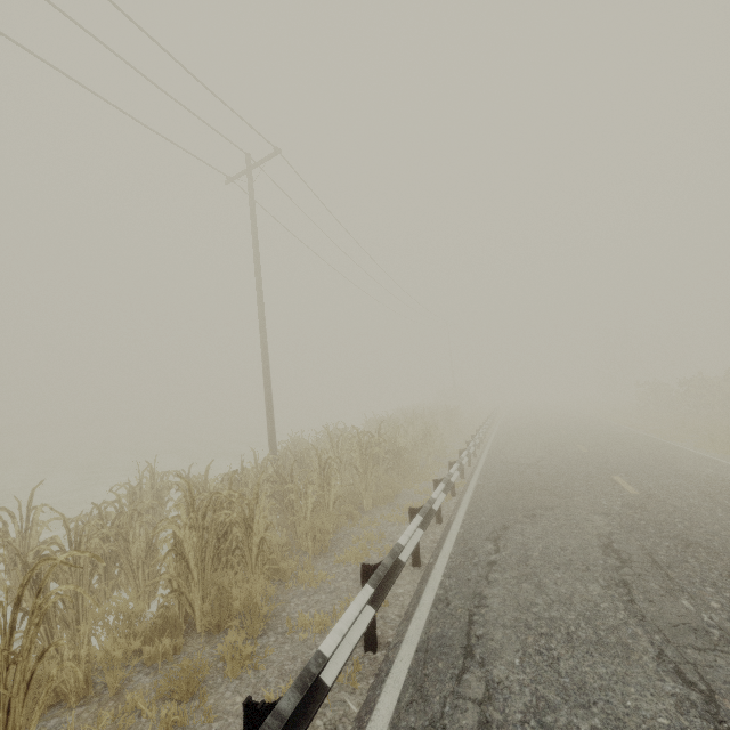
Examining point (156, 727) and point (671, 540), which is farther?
point (671, 540)

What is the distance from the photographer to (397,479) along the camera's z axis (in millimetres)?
11523

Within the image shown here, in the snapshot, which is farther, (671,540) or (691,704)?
(671,540)

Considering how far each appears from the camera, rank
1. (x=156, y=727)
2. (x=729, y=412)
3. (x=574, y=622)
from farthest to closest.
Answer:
(x=729, y=412)
(x=574, y=622)
(x=156, y=727)

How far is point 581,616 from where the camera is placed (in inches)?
159

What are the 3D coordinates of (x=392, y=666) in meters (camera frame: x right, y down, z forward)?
(0.27, 2.95, 3.57)

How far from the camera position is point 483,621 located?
4.11m

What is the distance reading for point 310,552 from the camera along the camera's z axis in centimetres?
609

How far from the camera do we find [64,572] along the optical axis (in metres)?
4.93

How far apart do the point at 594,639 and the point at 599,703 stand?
0.84m

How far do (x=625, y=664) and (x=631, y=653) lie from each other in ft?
0.64

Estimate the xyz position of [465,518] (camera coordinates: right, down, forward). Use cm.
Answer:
(209, 318, 755)

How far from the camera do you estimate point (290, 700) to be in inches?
87.0

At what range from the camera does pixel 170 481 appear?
27.7 feet

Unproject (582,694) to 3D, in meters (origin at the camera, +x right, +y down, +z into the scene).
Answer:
(1.80, 2.73, 3.03)

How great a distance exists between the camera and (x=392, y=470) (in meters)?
11.0

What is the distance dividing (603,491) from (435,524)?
4.23 metres

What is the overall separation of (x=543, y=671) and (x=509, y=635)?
528 millimetres

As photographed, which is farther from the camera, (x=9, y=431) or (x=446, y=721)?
(x=9, y=431)

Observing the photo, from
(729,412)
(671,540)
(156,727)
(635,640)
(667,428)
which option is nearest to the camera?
(156,727)

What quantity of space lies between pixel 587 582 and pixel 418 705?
9.56ft

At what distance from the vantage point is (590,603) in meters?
4.24
